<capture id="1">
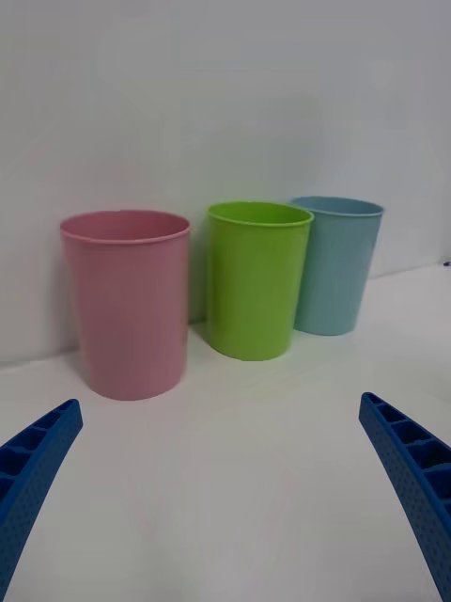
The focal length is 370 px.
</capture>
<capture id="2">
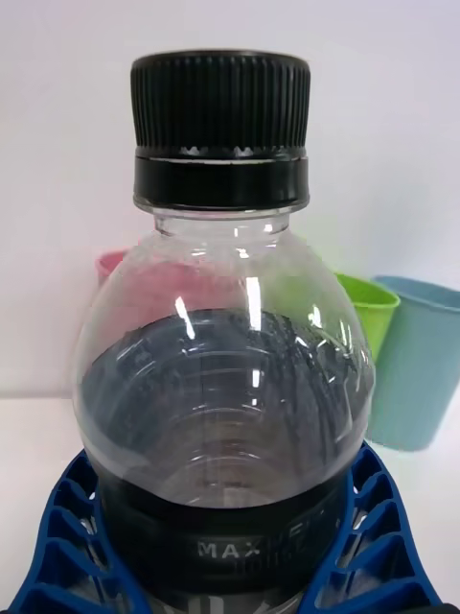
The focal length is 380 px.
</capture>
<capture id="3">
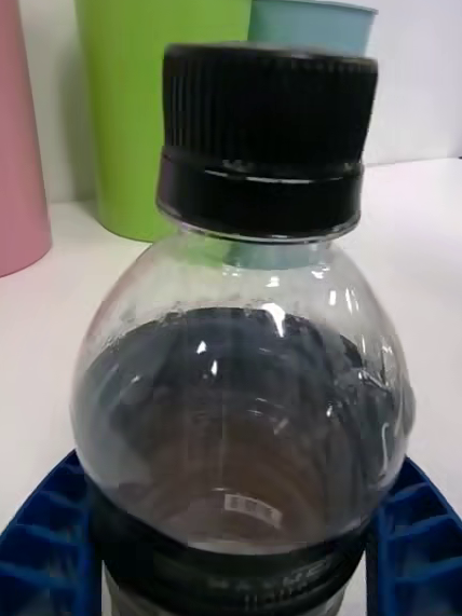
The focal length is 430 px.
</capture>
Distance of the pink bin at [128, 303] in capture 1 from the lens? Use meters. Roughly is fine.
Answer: 0.44 m.
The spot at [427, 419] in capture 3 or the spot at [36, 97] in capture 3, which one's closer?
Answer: The spot at [427, 419] in capture 3.
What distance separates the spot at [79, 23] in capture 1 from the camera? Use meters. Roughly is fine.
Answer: 0.44 m.
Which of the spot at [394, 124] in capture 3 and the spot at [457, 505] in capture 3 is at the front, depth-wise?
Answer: The spot at [457, 505] in capture 3.
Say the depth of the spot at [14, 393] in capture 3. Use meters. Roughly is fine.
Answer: 0.24 m.
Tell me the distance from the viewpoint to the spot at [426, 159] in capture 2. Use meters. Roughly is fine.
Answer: 0.55 m.
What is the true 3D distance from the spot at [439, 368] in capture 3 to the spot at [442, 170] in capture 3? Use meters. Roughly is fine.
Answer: 0.63 m.
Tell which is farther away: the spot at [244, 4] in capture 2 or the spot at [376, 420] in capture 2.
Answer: The spot at [376, 420] in capture 2.
